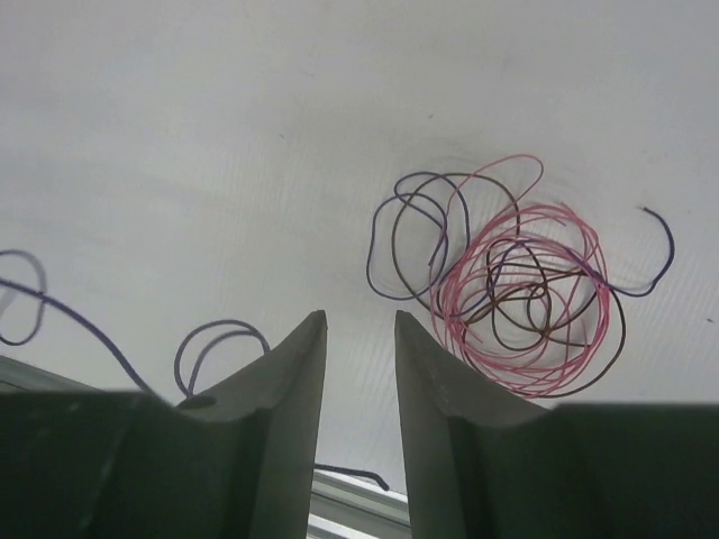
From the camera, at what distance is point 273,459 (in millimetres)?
63

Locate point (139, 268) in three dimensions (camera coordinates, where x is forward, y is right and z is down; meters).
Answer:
(0.330, -0.170, 0.001)

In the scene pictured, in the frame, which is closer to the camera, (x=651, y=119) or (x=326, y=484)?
(x=651, y=119)

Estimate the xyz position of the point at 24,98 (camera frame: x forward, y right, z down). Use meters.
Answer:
(0.328, -0.256, -0.127)

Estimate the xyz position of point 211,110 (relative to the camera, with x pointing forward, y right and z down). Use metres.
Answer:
(0.310, -0.107, -0.111)

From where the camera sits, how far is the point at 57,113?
1.068 feet

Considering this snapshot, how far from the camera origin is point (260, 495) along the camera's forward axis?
0.062m

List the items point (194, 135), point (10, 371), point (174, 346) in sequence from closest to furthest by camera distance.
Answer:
point (194, 135) < point (174, 346) < point (10, 371)

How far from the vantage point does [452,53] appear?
0.286m

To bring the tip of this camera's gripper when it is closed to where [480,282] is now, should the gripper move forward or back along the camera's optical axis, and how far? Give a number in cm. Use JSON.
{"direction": "forward", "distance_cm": 14.7}

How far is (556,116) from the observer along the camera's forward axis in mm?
282

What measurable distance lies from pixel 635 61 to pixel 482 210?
13.0 centimetres

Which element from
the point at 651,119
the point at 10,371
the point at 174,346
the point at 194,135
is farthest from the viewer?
the point at 10,371

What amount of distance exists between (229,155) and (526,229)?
0.212 m

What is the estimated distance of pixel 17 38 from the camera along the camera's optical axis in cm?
32.3

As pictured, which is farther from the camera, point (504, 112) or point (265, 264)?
point (265, 264)

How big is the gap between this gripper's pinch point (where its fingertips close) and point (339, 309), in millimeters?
165

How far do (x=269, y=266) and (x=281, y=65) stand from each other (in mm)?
139

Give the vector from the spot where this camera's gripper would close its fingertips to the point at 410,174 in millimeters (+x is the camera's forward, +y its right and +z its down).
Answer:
(147, 34, -80)

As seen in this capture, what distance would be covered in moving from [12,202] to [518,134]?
382 mm

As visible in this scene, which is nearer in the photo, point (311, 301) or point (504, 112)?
point (504, 112)

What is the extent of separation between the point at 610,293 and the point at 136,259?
339 millimetres

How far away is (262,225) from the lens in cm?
31.4

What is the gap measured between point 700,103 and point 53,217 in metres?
0.460

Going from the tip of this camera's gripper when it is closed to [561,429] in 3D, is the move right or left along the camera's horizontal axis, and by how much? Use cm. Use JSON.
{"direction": "right", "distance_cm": 1.6}

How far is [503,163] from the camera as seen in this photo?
0.289 m

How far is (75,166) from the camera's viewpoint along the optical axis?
1.077ft
